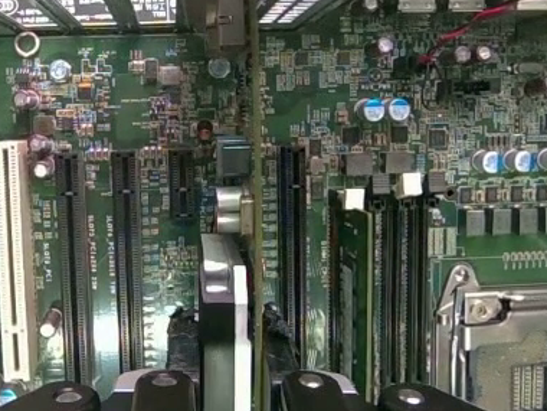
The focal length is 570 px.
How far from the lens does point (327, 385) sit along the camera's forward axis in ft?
0.355

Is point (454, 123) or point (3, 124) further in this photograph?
point (454, 123)

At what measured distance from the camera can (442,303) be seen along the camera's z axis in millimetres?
234

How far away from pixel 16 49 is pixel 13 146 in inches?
1.44

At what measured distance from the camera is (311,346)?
0.744ft

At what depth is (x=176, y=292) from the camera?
21.6 cm

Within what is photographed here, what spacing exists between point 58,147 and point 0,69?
35 millimetres

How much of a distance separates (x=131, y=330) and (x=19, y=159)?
3.03 inches

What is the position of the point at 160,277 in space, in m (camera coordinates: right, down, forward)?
(-0.043, 0.027, 0.214)

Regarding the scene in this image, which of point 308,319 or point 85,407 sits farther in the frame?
point 308,319

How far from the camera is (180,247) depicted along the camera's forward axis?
214mm

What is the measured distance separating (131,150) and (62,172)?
0.087ft

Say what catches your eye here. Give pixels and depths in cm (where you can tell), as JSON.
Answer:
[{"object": "motherboard", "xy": [114, 113], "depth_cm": 20.2}, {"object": "CPU socket", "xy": [531, 356], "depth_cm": 24.3}, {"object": "gpu", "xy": [228, 307]}]

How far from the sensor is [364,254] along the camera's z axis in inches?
8.06

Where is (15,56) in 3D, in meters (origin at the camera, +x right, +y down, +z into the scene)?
(-0.094, -0.054, 0.193)

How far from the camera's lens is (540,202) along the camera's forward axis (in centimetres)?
23.5

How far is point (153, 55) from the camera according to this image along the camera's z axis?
0.662ft

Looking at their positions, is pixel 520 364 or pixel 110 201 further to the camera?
pixel 520 364
